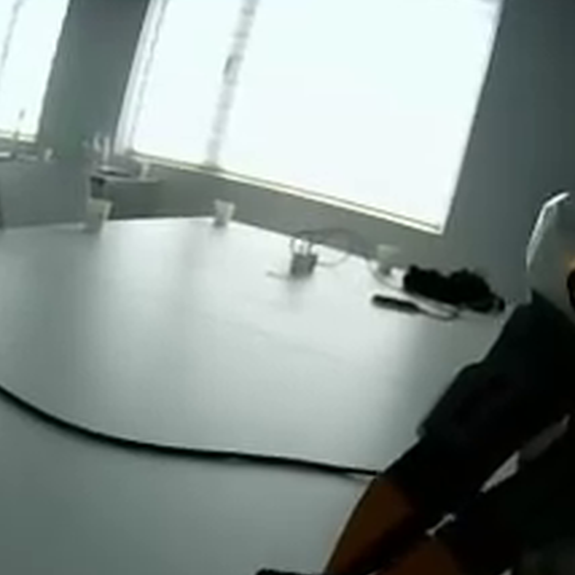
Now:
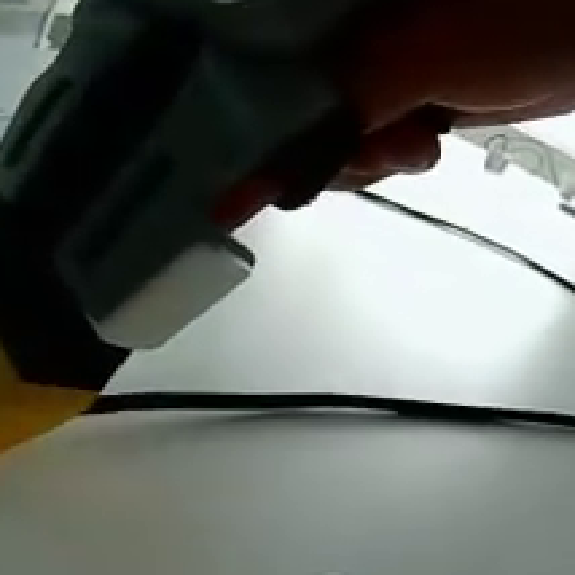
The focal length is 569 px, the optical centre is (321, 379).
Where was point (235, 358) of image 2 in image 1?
out of view
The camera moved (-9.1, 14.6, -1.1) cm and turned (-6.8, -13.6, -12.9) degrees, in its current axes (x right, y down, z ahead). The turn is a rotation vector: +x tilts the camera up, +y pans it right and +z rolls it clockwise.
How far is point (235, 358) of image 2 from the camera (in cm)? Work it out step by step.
Same point in image 1: out of view, so can't triangulate
Depth ≈ 23.3 cm
